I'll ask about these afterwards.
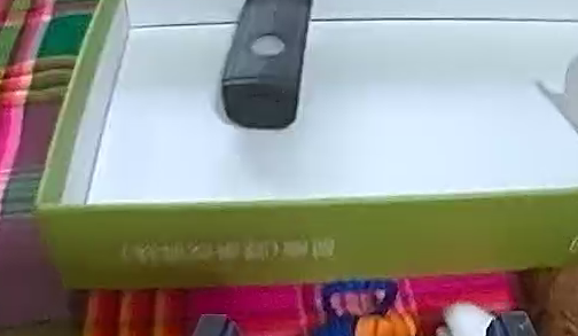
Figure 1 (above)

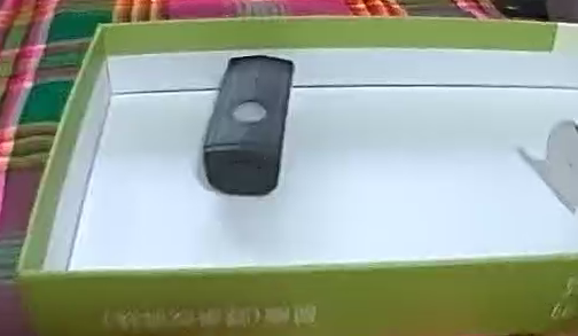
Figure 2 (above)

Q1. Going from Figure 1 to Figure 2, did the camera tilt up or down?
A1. up

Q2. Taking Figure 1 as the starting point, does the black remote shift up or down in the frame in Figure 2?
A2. down

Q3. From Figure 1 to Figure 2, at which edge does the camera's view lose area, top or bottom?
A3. bottom

